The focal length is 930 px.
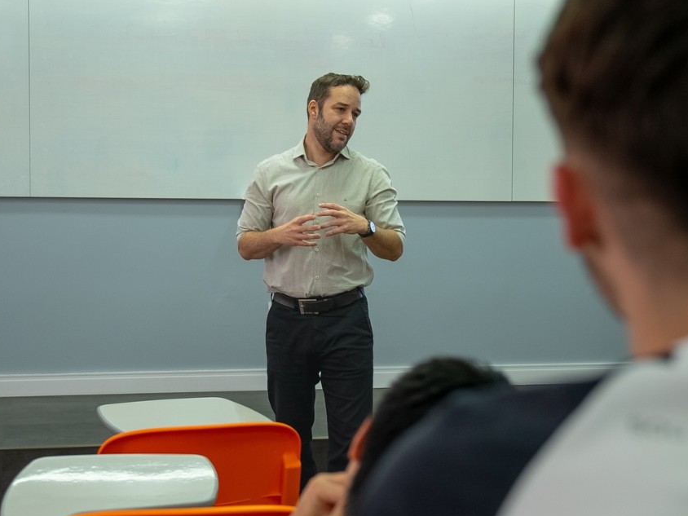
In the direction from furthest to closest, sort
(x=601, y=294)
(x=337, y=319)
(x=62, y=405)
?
(x=62, y=405), (x=337, y=319), (x=601, y=294)

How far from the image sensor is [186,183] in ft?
17.4

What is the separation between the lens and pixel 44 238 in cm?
523

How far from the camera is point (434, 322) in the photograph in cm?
563

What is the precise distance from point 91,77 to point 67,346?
1.50 m

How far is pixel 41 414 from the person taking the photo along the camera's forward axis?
15.3ft

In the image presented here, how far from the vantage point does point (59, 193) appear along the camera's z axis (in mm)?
5188

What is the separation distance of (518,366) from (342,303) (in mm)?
2334

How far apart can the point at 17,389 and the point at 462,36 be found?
3.24m

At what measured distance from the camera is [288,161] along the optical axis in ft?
12.7

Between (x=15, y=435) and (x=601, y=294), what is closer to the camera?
(x=601, y=294)

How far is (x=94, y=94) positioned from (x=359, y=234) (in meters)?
2.25

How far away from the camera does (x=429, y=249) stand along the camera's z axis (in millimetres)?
5572

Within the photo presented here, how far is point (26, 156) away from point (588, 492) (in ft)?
16.6

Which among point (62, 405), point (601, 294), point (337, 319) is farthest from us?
point (62, 405)

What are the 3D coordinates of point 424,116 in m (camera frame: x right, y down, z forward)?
(0.47, -0.83, 5.47)

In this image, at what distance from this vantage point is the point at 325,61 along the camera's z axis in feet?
17.6

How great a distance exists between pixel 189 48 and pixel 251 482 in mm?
3423

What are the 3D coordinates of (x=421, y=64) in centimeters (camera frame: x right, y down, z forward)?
(45, -113, 545)

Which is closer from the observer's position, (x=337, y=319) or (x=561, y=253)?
(x=337, y=319)

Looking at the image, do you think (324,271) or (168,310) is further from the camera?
(168,310)

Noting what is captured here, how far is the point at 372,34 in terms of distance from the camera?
17.7 ft

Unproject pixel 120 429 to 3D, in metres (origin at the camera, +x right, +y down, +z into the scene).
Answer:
(-0.64, 0.49, 2.68)
